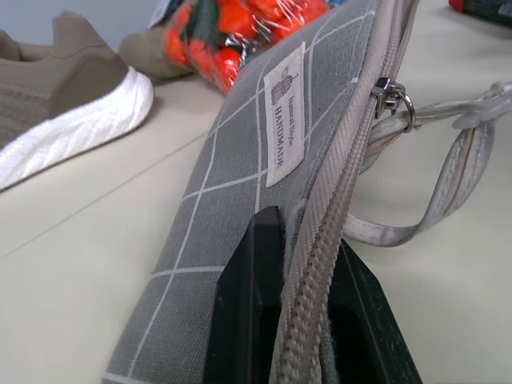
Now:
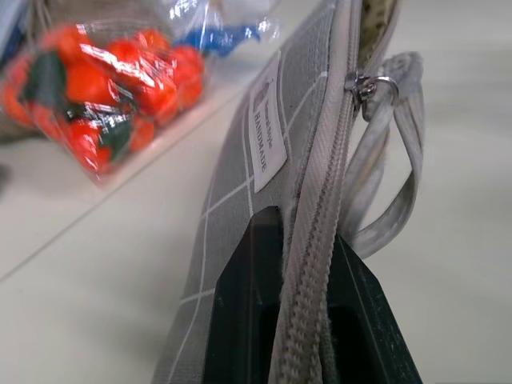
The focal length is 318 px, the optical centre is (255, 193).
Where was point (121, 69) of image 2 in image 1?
[262, 6]
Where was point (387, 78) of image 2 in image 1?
moved
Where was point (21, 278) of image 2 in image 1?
[178, 156]
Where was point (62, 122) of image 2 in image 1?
[212, 52]
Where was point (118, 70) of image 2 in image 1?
[260, 7]
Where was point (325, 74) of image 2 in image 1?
moved
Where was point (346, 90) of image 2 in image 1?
moved
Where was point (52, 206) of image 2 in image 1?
[198, 117]
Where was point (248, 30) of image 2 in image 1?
out of view
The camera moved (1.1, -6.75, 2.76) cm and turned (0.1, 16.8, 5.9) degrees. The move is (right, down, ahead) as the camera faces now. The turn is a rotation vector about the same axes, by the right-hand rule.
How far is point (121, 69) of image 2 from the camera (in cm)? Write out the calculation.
Same point in image 1: (262, 6)
Lens distortion: small
Without the rotation = (262, 6) rotated by (-0.1, -16.8, -5.9) degrees = (146, 3)
Parallax in y = 3 − 69 = -66 px
Pixels from centre = 3 − 193 = -190 px
Depth = (focal length × move down − pixels from centre × move ahead) / parallax = (318 × (-6.75) − (-190) × 2.76) / (-66) = (-2146.5 − (-524.4)) / (-66) = -1622.1 / (-66) = 24.6 cm
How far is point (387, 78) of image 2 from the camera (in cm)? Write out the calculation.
Same point in image 1: it moved, so can't triangulate
Depth by eye ≈ 8.3 cm
